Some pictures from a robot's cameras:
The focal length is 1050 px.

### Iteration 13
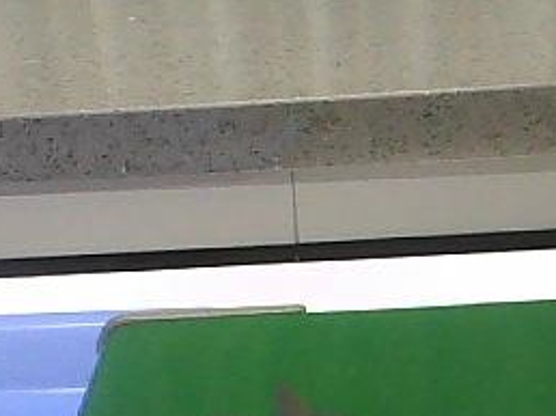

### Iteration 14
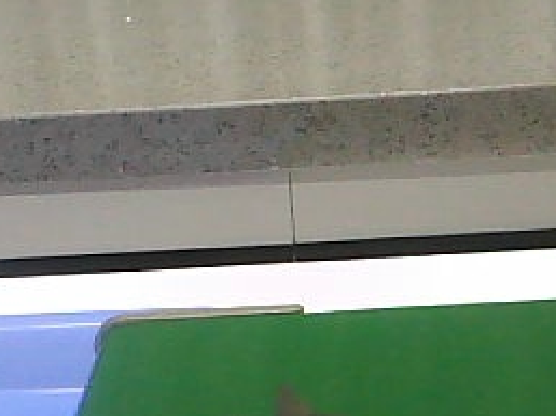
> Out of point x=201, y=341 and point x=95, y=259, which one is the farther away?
point x=95, y=259
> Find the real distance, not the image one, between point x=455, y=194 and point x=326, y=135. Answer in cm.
8.4
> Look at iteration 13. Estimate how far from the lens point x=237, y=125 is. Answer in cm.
56.8
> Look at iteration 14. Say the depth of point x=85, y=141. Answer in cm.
57.5
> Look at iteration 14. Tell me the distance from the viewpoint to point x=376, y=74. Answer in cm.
58.8
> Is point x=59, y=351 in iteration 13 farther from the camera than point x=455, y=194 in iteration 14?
No.
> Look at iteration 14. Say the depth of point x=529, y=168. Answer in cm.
58.1
